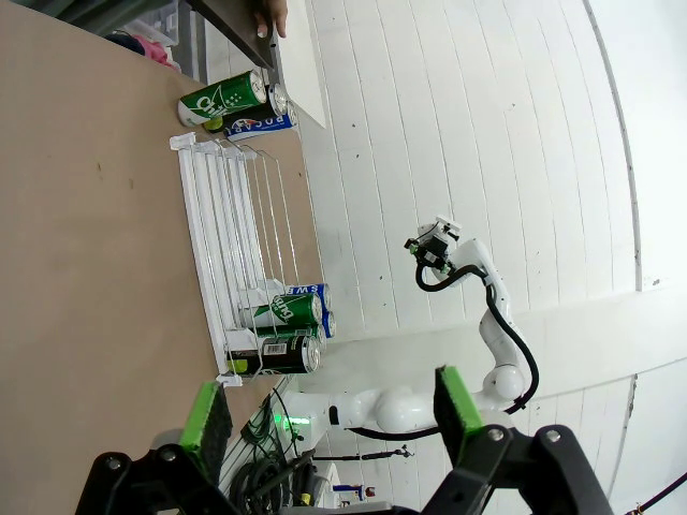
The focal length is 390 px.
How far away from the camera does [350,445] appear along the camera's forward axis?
2.258 m

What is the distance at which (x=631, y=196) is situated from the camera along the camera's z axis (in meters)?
1.800

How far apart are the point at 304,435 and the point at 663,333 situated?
7.319 feet

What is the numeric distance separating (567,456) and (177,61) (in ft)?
7.743

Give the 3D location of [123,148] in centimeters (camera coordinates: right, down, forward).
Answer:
(-26.1, -13.6, 40.3)

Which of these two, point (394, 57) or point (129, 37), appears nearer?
point (129, 37)

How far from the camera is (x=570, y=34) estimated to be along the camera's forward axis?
1.731 m

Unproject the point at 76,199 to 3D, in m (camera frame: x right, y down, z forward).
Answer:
(-0.267, -0.064, 0.326)

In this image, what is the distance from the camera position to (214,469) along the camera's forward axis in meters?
0.112

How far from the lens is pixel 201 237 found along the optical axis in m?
0.552

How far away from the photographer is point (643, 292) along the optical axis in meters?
1.811

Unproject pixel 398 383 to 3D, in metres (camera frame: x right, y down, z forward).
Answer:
(0.327, 0.696, 2.142)

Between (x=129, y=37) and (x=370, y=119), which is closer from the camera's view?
(x=129, y=37)

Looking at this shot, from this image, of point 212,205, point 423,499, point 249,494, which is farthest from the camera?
point 423,499

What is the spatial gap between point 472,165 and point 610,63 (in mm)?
1152

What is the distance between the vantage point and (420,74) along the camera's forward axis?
1927 millimetres

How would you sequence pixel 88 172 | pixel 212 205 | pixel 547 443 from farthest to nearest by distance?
pixel 212 205 > pixel 88 172 > pixel 547 443

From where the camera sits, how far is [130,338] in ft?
1.267

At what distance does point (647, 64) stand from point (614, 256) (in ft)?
4.168

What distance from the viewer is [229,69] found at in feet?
6.826

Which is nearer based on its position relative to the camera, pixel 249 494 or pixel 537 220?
pixel 249 494

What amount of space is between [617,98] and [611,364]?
1578 millimetres

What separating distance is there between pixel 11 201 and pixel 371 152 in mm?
1917
